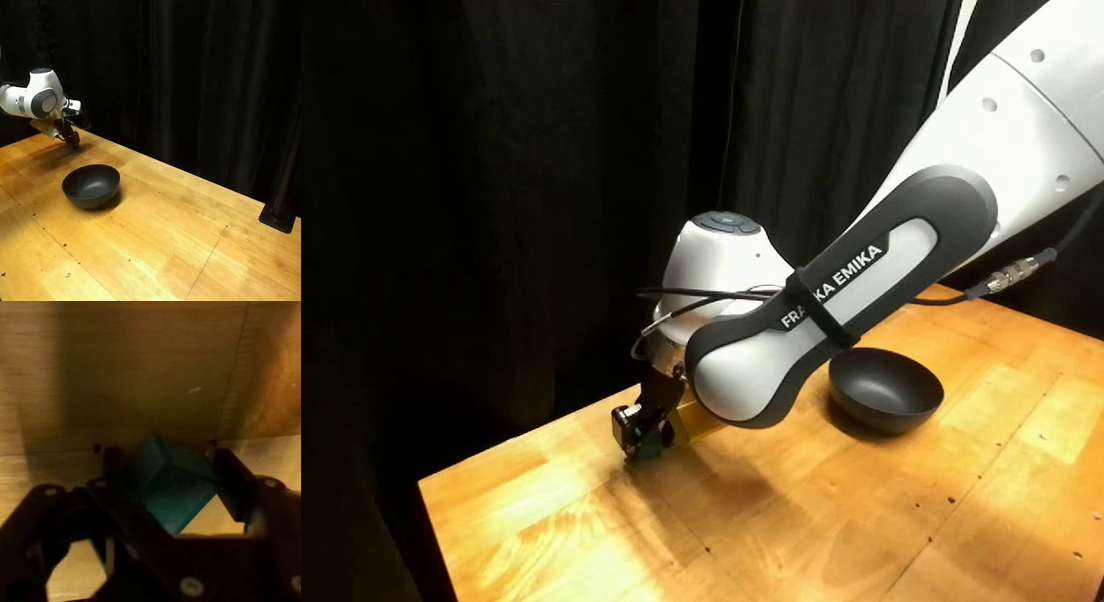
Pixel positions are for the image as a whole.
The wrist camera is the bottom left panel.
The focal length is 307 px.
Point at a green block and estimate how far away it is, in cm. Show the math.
Position in the image: (176, 493)
Edge pixels: (136, 450), (203, 507)
Size in pixels = √((203 - 136)² + (507 - 450)²) = 88 px
Physical size ≈ 4.3 cm
Distance from the camera = focal length × physical size / size in pixels = 307 × 4.3 / 88 = 15.0 cm
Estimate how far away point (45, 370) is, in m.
0.132
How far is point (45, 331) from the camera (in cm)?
12.3
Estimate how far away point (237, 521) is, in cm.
14.4
